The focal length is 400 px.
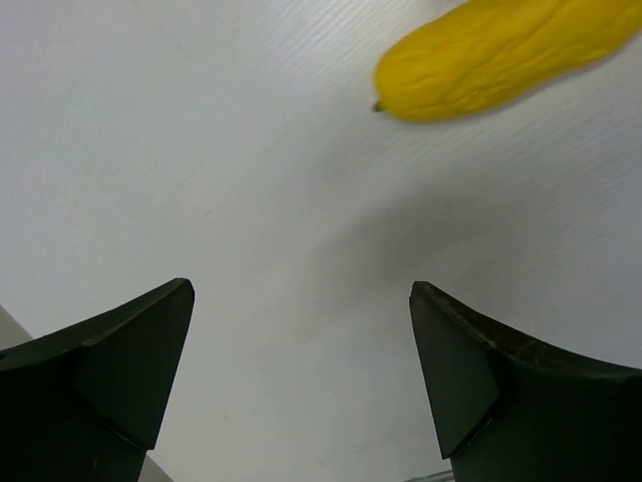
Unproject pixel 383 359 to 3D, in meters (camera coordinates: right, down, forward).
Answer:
(0.055, 0.089, 0.306)

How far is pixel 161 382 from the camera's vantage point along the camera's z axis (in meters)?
0.12

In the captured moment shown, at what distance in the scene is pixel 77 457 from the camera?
0.266 feet

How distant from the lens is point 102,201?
12.76 inches

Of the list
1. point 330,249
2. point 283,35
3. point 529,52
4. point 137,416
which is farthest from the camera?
point 330,249

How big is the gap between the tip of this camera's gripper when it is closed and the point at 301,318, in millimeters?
169

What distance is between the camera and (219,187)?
286mm

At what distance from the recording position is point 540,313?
253 millimetres

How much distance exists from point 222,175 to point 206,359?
182 millimetres

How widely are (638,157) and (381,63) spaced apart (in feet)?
0.47

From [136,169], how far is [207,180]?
61mm

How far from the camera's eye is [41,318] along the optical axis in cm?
41.8

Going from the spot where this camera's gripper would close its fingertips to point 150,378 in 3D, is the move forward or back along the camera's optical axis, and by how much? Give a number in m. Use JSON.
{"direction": "back", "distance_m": 0.034}

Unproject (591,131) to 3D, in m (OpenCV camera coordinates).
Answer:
(0.146, -0.060, 0.205)

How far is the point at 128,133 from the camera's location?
11.39 inches

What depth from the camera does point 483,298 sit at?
0.26 metres

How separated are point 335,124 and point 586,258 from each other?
0.17m

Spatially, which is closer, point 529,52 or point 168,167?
point 529,52

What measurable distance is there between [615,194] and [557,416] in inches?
8.19

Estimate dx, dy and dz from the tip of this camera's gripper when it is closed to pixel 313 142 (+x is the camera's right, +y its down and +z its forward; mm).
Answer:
(5, -82, 102)

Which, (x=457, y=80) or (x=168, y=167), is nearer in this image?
(x=457, y=80)

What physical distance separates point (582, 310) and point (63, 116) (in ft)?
1.28

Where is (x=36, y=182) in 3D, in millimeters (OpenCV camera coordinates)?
(-240, -54, 337)

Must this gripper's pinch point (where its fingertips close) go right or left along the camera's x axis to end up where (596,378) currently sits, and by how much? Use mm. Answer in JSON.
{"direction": "right", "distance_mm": 44}

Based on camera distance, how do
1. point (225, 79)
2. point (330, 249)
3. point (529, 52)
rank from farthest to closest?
point (330, 249)
point (225, 79)
point (529, 52)

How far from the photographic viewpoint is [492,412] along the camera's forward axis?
0.08 m

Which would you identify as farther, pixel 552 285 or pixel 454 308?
pixel 552 285
